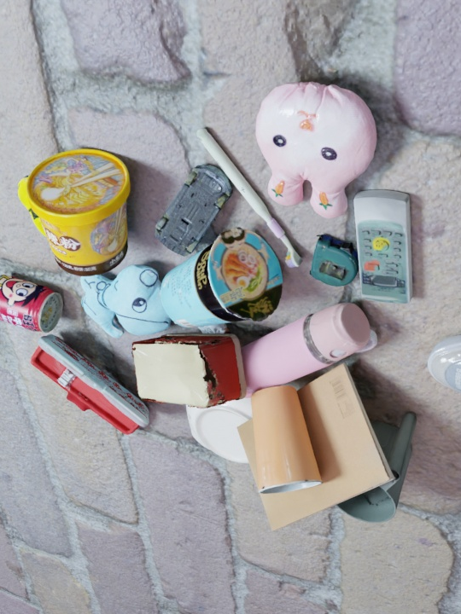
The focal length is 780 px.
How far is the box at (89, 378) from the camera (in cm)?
118.3
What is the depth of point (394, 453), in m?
0.949
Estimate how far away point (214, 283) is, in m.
0.871
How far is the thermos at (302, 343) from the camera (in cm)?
96.2
